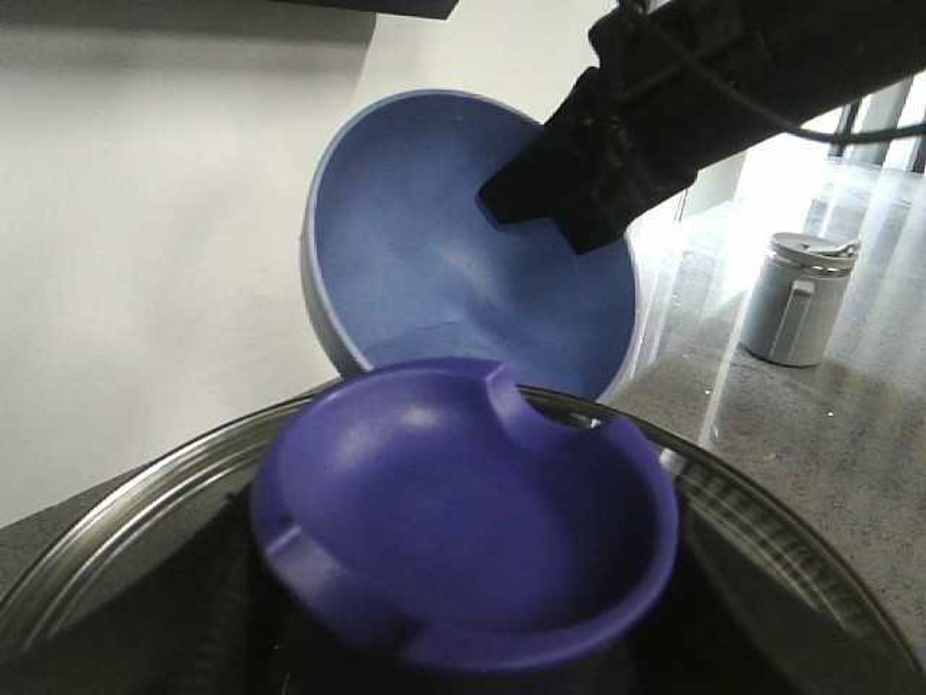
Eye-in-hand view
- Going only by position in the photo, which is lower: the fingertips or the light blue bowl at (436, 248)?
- the fingertips
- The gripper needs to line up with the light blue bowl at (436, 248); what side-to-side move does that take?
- left: 1.0 cm
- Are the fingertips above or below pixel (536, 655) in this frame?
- above
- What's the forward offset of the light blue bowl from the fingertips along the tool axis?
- roughly 23.3 cm
